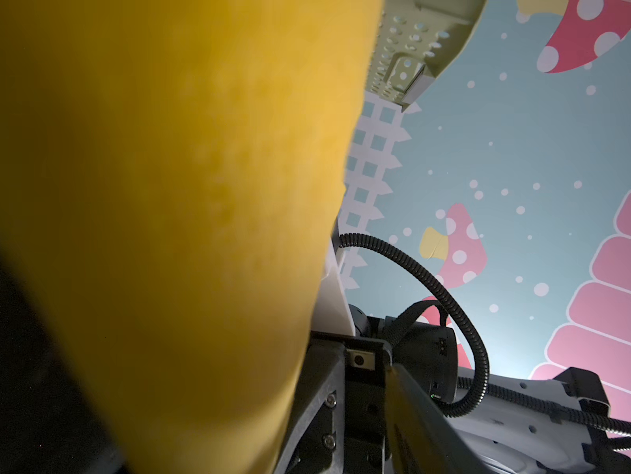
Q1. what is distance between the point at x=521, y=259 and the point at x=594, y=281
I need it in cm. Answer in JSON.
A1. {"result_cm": 16.3}

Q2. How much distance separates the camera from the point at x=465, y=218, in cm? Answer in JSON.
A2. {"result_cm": 63.7}

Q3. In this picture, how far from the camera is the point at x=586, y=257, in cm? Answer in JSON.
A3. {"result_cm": 62.6}

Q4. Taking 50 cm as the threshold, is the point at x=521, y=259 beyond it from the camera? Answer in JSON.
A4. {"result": true}

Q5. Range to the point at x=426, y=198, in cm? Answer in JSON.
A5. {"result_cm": 63.7}

